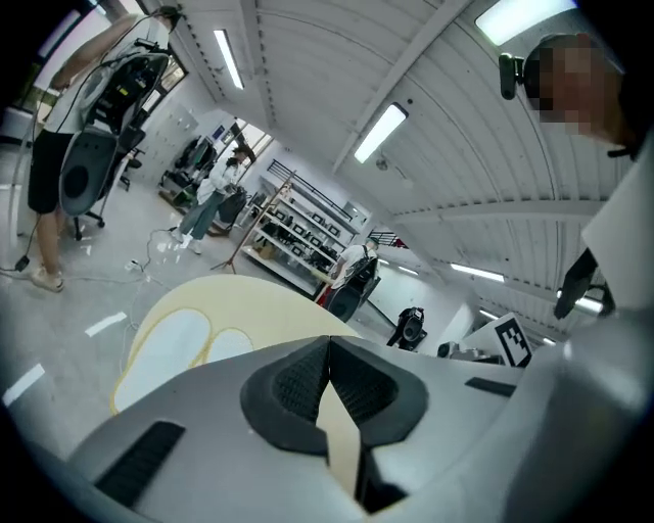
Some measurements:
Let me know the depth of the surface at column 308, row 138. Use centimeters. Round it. 289
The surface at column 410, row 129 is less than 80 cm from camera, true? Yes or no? no
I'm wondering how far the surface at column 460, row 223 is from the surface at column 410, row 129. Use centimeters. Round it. 185
